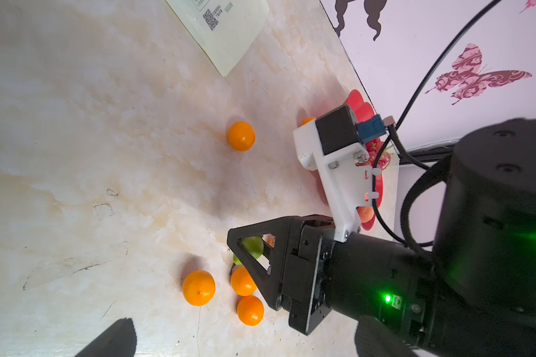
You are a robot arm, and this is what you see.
Would a small move of the gripper to the camera's left take it farther from the orange ball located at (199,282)?
no
In standard image coordinates, where y grows downward, which of the QR code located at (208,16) or the orange ball has the larger y value?
the orange ball
